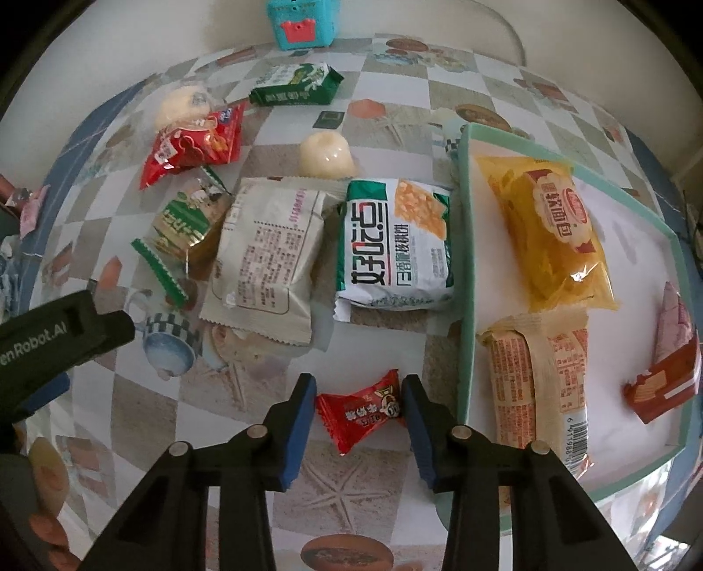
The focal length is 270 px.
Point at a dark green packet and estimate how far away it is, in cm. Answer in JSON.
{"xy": [298, 86], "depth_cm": 15.3}
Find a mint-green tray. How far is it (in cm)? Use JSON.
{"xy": [465, 263], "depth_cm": 11.8}
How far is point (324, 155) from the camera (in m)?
0.121
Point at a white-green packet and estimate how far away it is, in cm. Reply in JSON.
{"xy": [395, 245], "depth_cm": 11.7}
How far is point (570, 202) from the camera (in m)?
0.098
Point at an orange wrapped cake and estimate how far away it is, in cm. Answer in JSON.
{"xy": [540, 387], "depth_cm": 9.1}
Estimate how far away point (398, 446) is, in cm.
12.1
